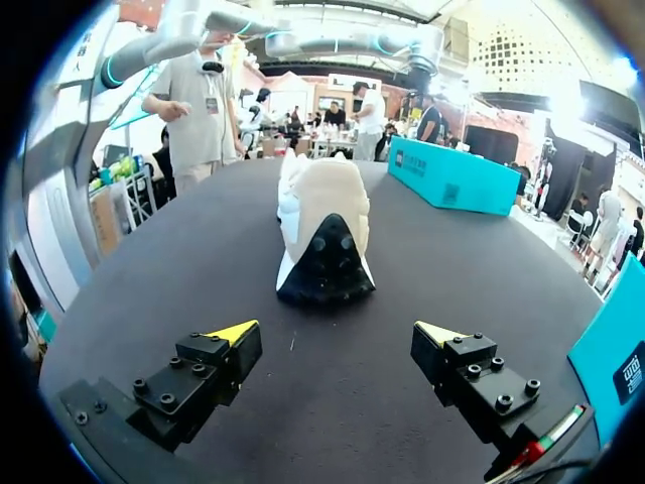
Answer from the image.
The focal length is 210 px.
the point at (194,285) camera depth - 187 mm
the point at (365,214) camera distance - 164 mm
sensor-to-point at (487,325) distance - 168 mm
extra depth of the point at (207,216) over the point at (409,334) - 169 mm
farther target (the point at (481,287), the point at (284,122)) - the point at (284,122)
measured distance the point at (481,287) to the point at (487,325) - 63 mm
